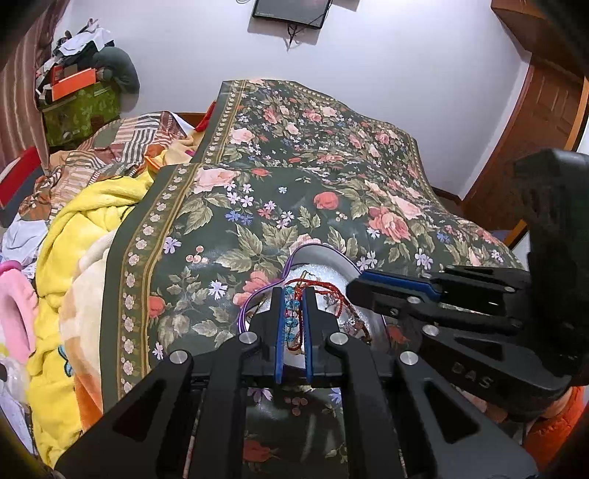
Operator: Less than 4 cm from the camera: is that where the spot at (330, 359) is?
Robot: no
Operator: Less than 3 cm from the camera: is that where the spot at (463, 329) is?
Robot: no
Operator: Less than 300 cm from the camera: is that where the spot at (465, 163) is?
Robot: yes
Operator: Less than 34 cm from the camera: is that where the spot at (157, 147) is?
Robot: no
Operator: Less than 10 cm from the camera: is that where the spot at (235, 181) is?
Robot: no
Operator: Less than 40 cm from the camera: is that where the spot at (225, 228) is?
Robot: yes
